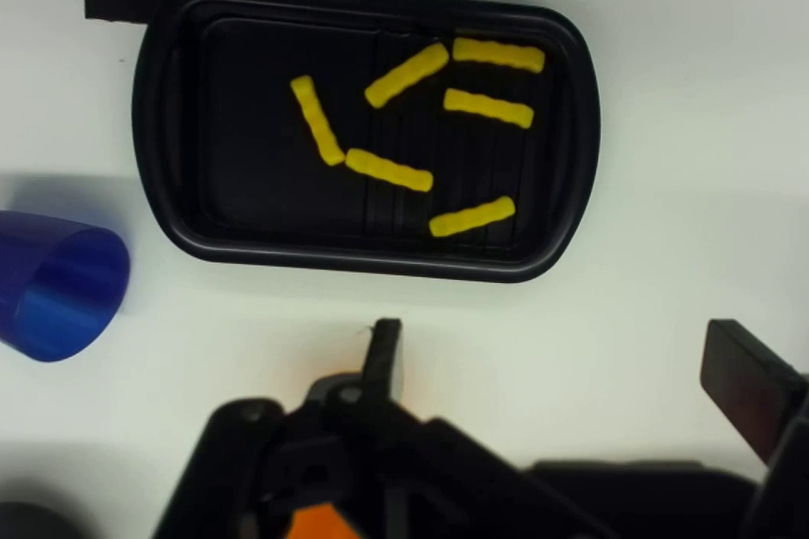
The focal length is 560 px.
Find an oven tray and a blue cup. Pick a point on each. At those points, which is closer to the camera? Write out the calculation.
Oven tray: at (256, 195), depth ≈ 34.6 cm
Blue cup: at (28, 279), depth ≈ 27.2 cm
Compare the depths: 27.2 < 34.6
Closer to the camera: blue cup
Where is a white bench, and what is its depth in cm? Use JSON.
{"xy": [676, 180], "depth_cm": 35.6}
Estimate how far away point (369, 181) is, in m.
0.347
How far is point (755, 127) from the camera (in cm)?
35.1
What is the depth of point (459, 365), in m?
0.371
